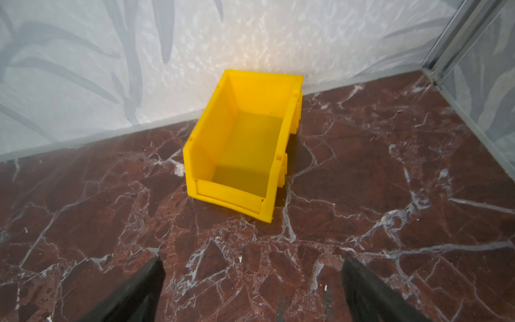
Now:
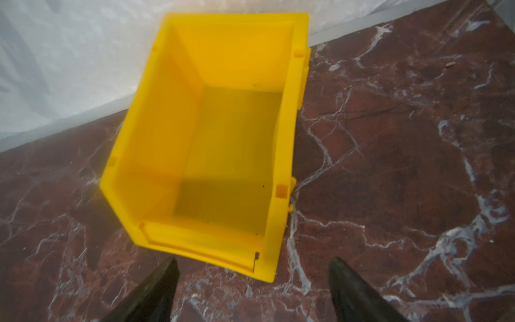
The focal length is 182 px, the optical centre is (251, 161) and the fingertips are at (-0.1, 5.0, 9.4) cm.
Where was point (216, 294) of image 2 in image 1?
[232, 238]
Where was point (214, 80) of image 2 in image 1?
[245, 108]
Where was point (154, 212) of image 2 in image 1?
[201, 177]
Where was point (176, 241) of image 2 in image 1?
[213, 194]
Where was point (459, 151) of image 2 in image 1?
[401, 163]
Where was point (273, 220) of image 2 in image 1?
[272, 176]
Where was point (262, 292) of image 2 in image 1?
[263, 239]
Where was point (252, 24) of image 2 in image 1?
[272, 78]
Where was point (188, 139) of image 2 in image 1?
[225, 141]
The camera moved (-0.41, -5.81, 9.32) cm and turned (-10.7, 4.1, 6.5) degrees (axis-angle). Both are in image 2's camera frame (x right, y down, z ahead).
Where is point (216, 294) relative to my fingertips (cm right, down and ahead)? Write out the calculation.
In image 1: (232, 238)
Lens distortion: small
Without the rotation = (232, 238) rotated by (10.7, -4.1, -6.5) degrees = (227, 203)
Disparity in y = 203 − 294 = -91 px
Pixels from centre = 203 − 161 = 42 px
Depth = (focal length × move down − pixels from centre × move ahead) / disparity = (182 × (-5.81) − 42 × 9.32) / (-91) = (-1057.42 − 391.44) / (-91) = -1448.86 / (-91) = 15.9 cm
Right of the camera ≈ -3.1 cm
Down from the camera ≈ 11.0 cm
From the fingertips = (right, down, depth) − fingertips = (-3.1, 11.0, 15.9) − (-0.1, 5.0, 9.4) = (-3.0, 6.0, 6.5) cm
Between the fingers? no
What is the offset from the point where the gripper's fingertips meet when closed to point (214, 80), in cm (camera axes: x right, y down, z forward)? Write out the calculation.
In image 1: (245, 108)
Lens distortion: small
Without the rotation = (245, 108) rotated by (10.7, -4.1, -6.5) degrees = (222, 70)
Disparity in y = 70 − 80 = -10 px
Pixels from centre = 70 − 161 = -91 px
Depth = (focal length × move down − pixels from centre × move ahead) / disparity = (182 × (-5.81) − (-91) × 9.32) / (-10) = (-1057.42 − (-848.12)) / (-10) = -209.3 / (-10) = 20.9 cm
Right of the camera ≈ -4.3 cm
Down from the camera ≈ -8.7 cm
From the fingertips = (right, down, depth) − fingertips = (-4.3, -8.7, 20.9) − (-0.1, 5.0, 9.4) = (-4.2, -13.7, 11.5) cm
Between the fingers? no
